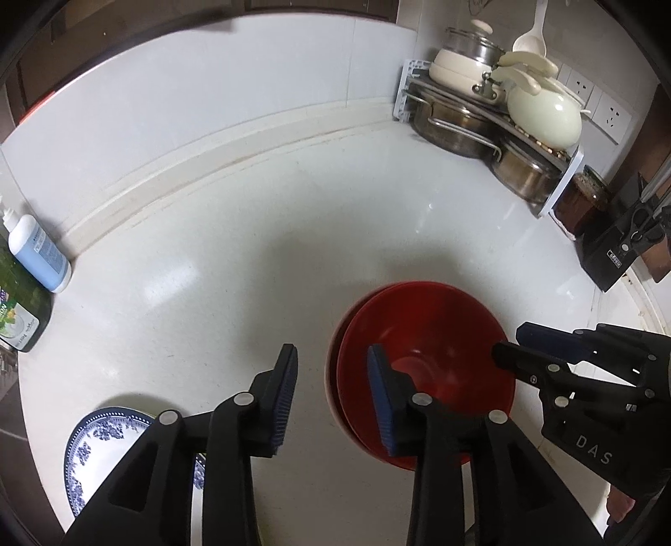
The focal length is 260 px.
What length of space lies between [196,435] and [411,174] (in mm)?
405

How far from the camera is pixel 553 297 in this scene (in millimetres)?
257

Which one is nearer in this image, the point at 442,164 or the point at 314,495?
the point at 314,495

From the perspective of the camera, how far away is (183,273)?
241 millimetres

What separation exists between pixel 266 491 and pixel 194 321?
0.161 metres

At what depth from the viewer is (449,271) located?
0.264 m

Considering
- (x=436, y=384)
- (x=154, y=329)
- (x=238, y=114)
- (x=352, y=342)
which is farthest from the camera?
(x=238, y=114)

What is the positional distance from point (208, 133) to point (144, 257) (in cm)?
19.6

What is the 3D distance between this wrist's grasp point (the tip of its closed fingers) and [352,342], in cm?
1.5

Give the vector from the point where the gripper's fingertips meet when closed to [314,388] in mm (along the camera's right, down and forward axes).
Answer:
(-14, 47, 63)

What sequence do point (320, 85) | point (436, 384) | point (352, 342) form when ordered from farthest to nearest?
point (320, 85)
point (436, 384)
point (352, 342)

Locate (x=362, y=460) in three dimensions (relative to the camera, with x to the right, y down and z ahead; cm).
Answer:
(2.3, 13.4, 16.4)

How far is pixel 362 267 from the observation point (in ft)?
0.848

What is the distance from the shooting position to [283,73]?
0.934 feet

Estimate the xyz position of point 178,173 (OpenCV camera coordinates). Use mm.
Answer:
(-220, -159, 296)

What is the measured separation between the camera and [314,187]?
0.323 meters

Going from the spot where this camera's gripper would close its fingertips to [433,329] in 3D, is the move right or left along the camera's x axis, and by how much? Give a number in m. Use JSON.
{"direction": "right", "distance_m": 0.073}

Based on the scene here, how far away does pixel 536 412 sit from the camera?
180 millimetres

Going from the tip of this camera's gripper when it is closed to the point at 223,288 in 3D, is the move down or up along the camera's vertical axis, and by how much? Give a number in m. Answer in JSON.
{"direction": "up", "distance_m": 0.032}

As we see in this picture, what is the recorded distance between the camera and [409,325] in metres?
0.173

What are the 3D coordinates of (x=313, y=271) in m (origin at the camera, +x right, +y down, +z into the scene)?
(-0.019, -0.013, 0.252)

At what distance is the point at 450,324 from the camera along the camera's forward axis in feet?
0.544

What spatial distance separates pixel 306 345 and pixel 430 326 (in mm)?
102

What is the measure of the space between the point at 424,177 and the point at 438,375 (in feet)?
1.005

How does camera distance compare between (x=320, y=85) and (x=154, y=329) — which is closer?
(x=154, y=329)

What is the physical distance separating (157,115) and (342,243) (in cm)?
29.8
